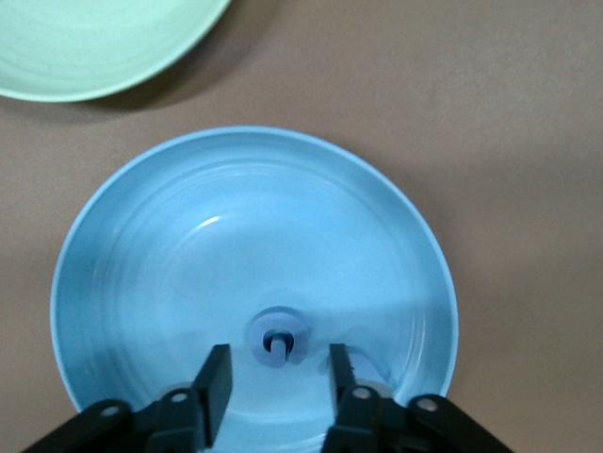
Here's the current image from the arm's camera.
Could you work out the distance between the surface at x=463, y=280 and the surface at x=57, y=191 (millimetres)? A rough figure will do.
227 millimetres

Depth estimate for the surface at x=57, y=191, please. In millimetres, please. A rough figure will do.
200 millimetres

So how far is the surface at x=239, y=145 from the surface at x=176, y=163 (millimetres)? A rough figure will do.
32 millimetres

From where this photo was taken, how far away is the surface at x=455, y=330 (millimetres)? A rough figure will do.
167 millimetres

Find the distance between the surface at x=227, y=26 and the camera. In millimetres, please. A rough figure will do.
182 millimetres

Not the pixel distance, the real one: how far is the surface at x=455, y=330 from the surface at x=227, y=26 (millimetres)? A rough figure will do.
184 millimetres

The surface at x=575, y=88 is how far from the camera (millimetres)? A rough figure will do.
179 millimetres

